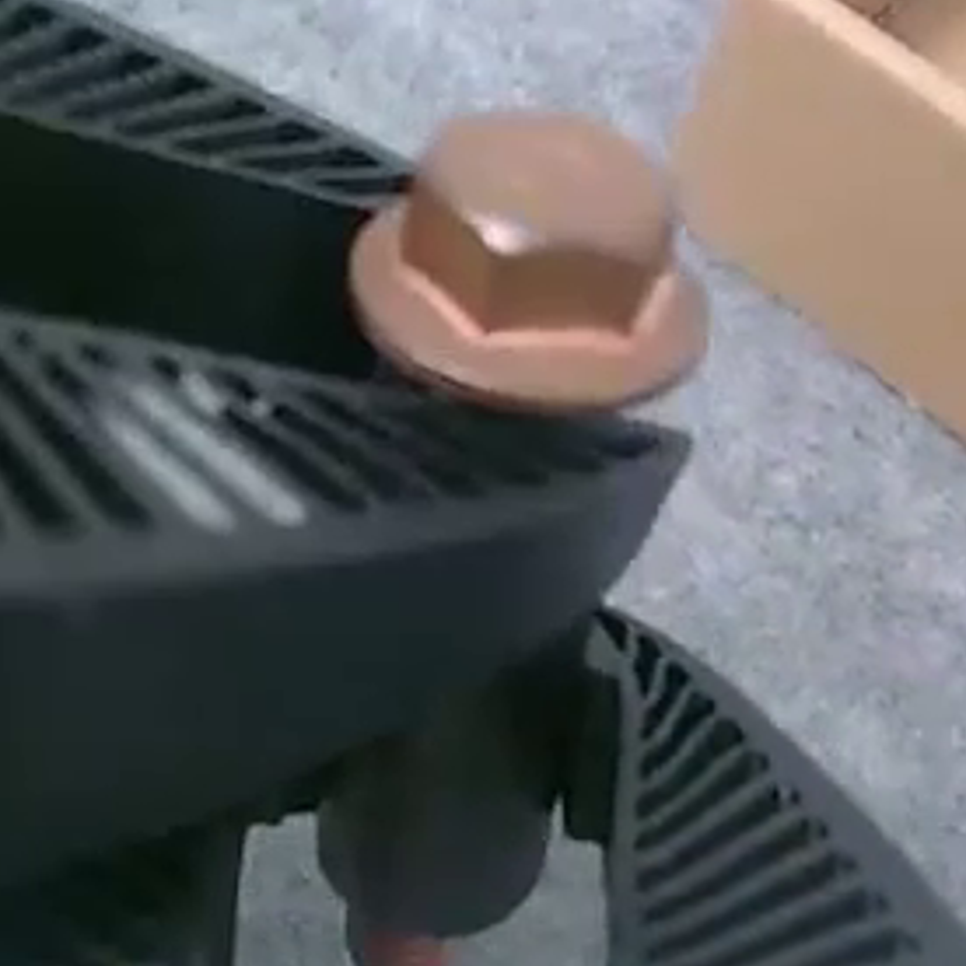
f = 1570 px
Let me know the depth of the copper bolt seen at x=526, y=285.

8.6 centimetres

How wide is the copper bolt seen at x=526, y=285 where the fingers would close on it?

1.9 centimetres

